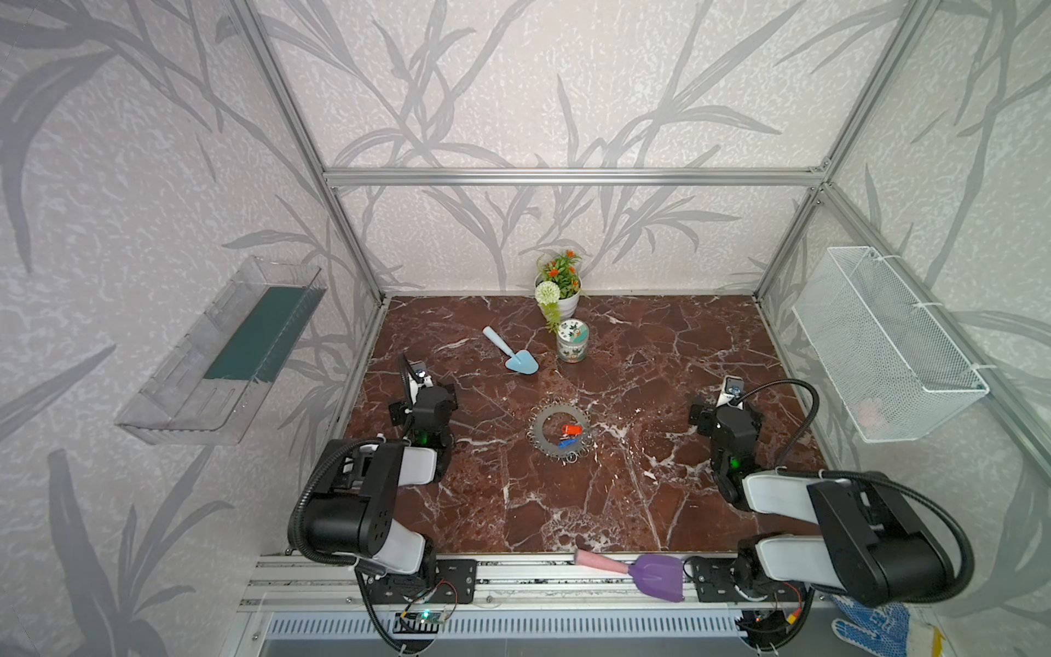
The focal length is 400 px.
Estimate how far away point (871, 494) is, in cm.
49.6
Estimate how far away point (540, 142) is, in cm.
93.2
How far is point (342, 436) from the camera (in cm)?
95.2
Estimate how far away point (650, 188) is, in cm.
102.7
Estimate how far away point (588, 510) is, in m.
0.83
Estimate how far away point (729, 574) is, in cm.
75.0
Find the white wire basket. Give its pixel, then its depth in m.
(887, 381), 0.791 m
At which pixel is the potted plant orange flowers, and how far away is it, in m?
(558, 284), 1.060 m
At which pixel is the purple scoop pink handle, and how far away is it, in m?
(660, 575), 0.751 m
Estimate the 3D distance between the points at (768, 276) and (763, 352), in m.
0.26
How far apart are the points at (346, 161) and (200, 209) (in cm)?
37.6
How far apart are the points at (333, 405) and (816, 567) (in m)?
1.06
